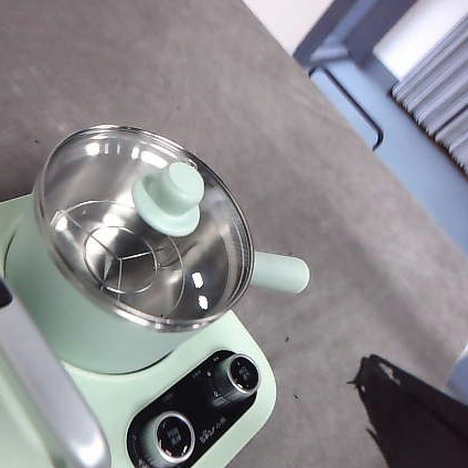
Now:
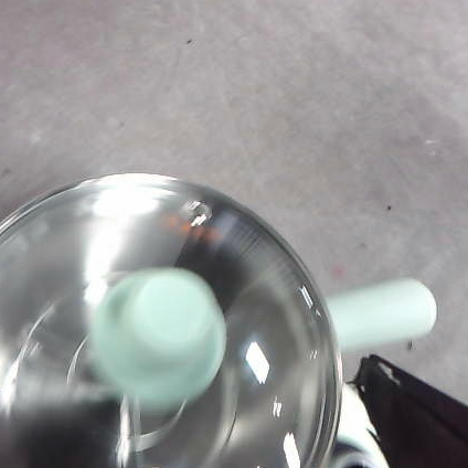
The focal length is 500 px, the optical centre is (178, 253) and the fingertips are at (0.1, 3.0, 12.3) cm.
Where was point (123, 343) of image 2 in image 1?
[151, 195]
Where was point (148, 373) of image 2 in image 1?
[162, 213]
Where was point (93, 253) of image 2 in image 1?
[121, 178]
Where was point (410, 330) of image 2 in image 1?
[292, 284]
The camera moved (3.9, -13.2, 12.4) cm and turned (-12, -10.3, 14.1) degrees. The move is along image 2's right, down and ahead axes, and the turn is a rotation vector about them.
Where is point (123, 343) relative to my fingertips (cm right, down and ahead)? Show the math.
In image 1: (151, 195)
Lens distortion: small
With the camera's turn undone = (151, 195) rotated by (12, 10.3, -14.1) degrees = (214, 83)
Shift in y = 83 − 343 = -260 px
Pixels from centre = 83 − 253 = -170 px
Depth = (focal length × move down − pixels from centre × move ahead) / shift = (500 × (-13.2) − (-170) × 12.4) / (-260) = (-6600 − (-2108)) / (-260) = -4492 / (-260) = 17.3 cm
Right of the camera = (x − centre x) × depth / focal length = (123 − 178) × 17.3 / 500 = -1.9 cm
Down from the camera = (y − centre y) × depth / focal length = (343 − 253) × 17.3 / 500 = 3.1 cm
Offset = (right, down, depth) − fingertips = (-1.9, 3.1, 17.3) − (0.1, 3.0, 12.3) = (-2.0, 0.1, 5.0) cm
Between the fingers? no
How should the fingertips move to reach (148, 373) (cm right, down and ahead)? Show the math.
In image 1: (162, 213)
Lens distortion: small
With the camera's turn undone = (162, 213) rotated by (12, 10.3, -14.1) degrees = (230, 98)
Shift in y = 98 − 373 = -275 px
Pixels from centre = 98 − 253 = -155 px
Depth = (focal length × move down − pixels from centre × move ahead) / shift = (500 × (-13.2) − (-155) × 12.4) / (-275) = (-6600 − (-1922)) / (-275) = -4678 / (-275) = 17.0 cm
Right of the camera = (x − centre x) × depth / focal length = (148 − 178) × 17.0 / 500 = -1.0 cm
Down from the camera = (y − centre y) × depth / focal length = (373 − 253) × 17.0 / 500 = 4.1 cm
Offset = (right, down, depth) − fingertips = (-1.0, 4.1, 17.0) − (0.1, 3.0, 12.3) = (-1.1, 1.1, 4.7) cm
Between the fingers? no
